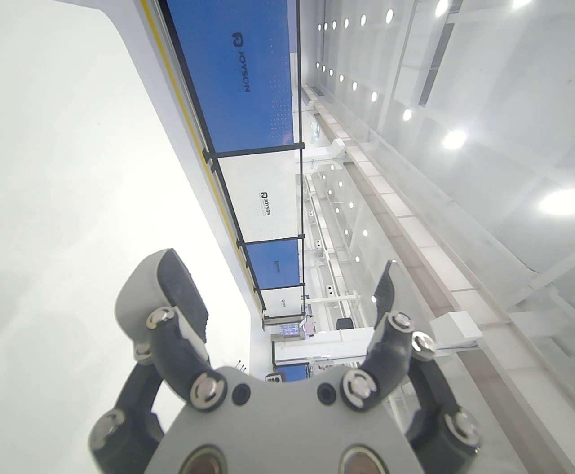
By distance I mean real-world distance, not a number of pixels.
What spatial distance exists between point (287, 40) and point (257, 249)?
81.92 inches

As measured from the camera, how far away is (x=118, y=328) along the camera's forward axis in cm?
24.3

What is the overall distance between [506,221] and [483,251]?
0.510m

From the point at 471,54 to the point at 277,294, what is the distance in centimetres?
421.5

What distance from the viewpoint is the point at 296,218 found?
2377 millimetres

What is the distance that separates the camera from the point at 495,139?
2.276 m

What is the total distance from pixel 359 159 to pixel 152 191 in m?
5.606

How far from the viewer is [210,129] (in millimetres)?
1885

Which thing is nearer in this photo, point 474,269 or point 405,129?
point 474,269

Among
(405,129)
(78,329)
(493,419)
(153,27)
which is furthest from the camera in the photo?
(405,129)

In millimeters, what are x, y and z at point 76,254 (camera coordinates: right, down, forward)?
(-208, 4, 200)

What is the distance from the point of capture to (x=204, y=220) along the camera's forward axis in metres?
0.519

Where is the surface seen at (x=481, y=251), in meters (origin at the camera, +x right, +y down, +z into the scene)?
(2.705, 0.003, 2.738)

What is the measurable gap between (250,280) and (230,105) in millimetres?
2387

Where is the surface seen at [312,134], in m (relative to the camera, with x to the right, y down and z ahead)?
(0.859, -3.451, 6.026)

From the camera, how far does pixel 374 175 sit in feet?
15.259

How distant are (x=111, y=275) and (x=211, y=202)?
6.437ft

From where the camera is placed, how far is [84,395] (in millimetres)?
192

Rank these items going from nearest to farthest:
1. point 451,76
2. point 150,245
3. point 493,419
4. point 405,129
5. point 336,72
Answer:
point 150,245, point 493,419, point 451,76, point 405,129, point 336,72

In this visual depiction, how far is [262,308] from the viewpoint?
13.229 ft

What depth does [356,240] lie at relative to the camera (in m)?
5.571

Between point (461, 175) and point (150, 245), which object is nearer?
point (150, 245)

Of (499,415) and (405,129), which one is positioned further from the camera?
(405,129)
